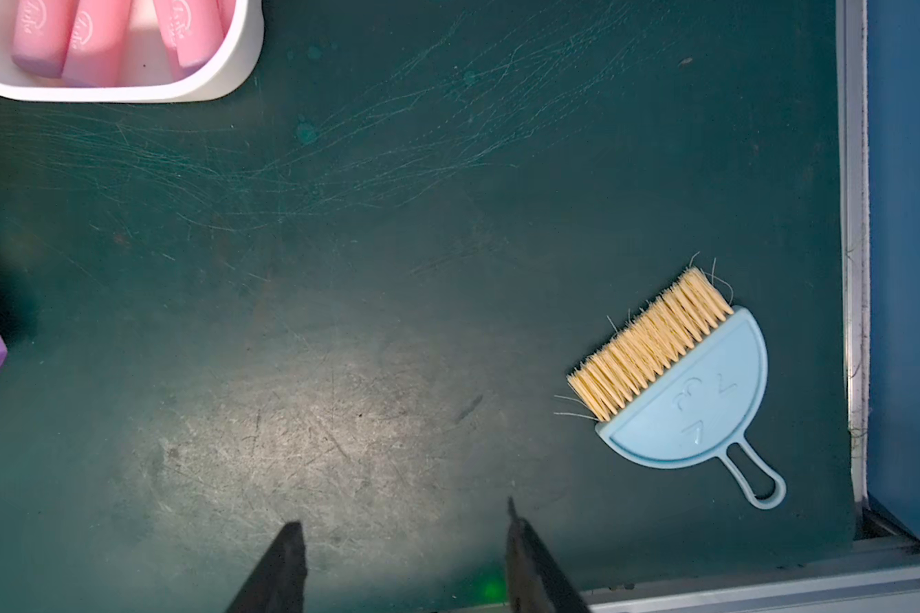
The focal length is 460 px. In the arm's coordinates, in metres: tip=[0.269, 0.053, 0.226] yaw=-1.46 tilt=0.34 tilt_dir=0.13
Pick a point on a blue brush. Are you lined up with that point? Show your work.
Blue brush: pixel (686, 398)
Spot straight below the gripper: (401, 332)
Offset right in the image: about 0.193 m
Offset up in the image: about -0.041 m
Image right, in the arm's axes = (cos(yaw), sin(yaw)) = (cos(-1.46), sin(-1.46)) = (0.111, -0.994)
Image up, in the arm's axes = (-sin(yaw), cos(yaw)) = (0.994, 0.111)
Move = offset right * image right + offset up * image up = 0.193 * (0.111, -0.994) + (-0.041) * (0.994, 0.111) = (-0.019, -0.196) m
Goal = tip + move = (0.269, 0.053) + (-0.019, -0.196) = (0.250, -0.143) m
Length of the move = sqrt((-0.019)^2 + (-0.196)^2) = 0.197 m
Lined up (within 0.02 m)? 0.197 >= 0.02, so no
